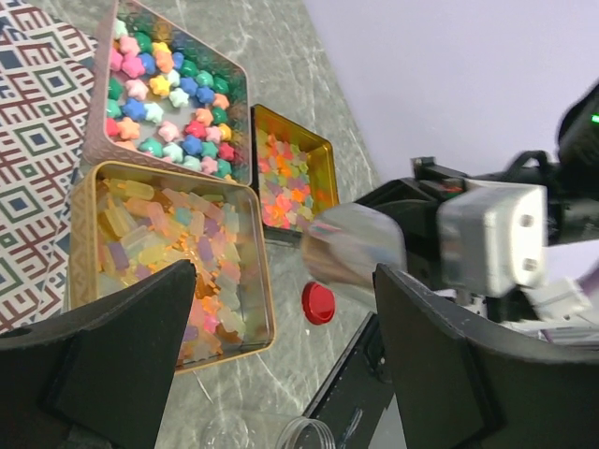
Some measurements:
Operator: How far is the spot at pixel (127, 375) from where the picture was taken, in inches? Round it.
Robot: ~4 in
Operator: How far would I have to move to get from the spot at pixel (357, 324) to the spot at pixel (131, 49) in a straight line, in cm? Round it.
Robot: ~51 cm
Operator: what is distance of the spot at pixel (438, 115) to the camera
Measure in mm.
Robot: ~758 mm
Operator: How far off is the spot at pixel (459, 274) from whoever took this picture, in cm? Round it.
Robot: ~17 cm
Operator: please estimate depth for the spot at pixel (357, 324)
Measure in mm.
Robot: ~621 mm
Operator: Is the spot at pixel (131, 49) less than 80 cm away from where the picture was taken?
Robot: yep
